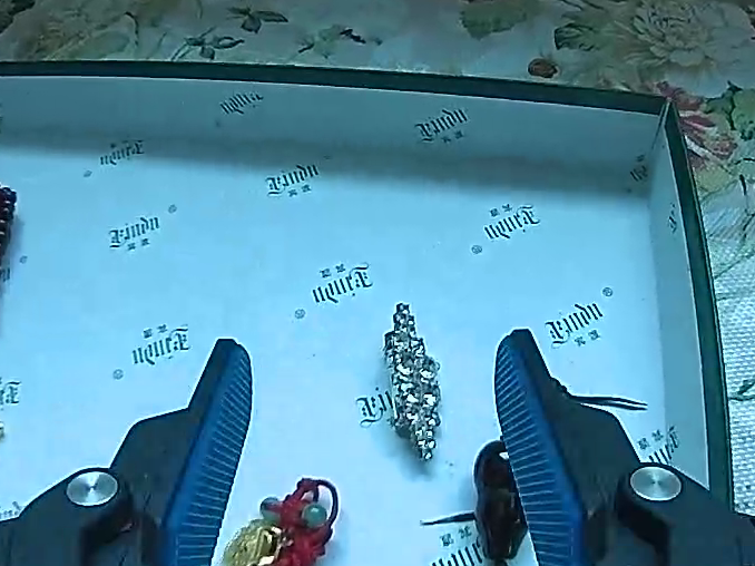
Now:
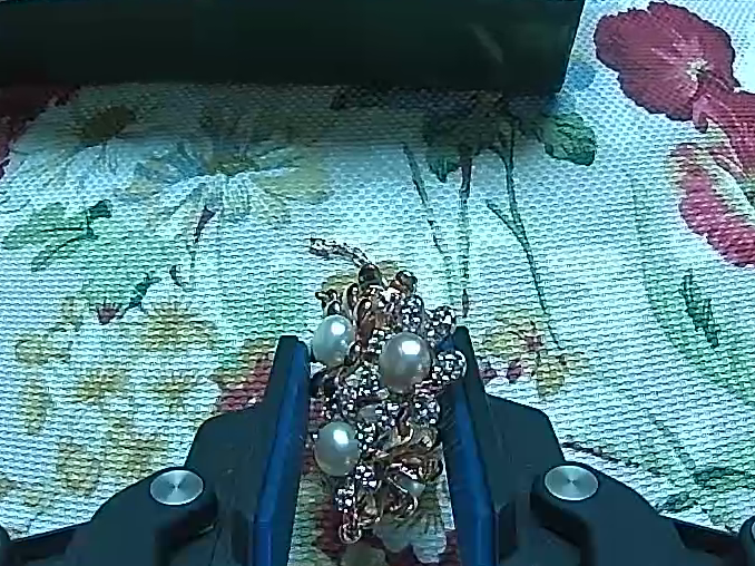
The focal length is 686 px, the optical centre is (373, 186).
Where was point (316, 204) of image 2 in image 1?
out of view
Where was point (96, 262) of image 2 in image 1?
out of view
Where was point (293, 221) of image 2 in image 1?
out of view
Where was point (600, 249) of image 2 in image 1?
out of view
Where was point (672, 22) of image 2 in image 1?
out of view
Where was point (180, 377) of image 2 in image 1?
out of view
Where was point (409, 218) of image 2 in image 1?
out of view
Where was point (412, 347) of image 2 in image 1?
out of view
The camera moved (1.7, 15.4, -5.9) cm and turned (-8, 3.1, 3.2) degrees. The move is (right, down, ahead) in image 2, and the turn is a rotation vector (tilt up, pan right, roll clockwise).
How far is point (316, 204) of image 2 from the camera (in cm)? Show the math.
Same point in image 1: out of view, so can't triangulate
Depth ≈ 16.7 cm
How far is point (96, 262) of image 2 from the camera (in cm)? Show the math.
Same point in image 1: out of view, so can't triangulate
Depth ≈ 16.1 cm
